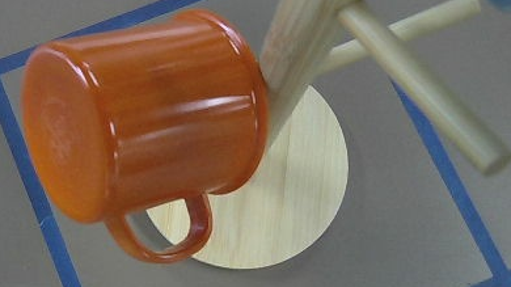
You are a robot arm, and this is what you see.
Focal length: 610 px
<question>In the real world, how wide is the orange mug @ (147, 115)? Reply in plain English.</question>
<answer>The orange mug @ (147, 115) has a width of 91 millimeters.</answer>
